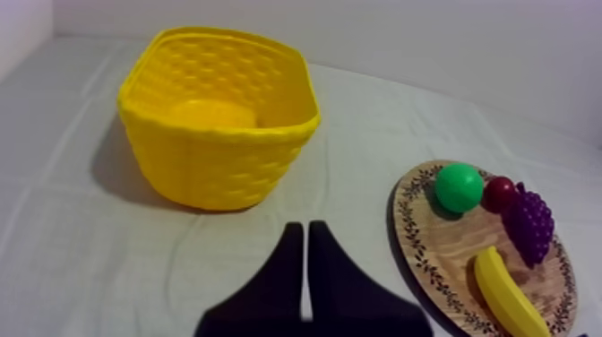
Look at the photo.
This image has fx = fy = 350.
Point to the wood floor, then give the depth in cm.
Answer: not in view
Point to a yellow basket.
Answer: <219, 170>
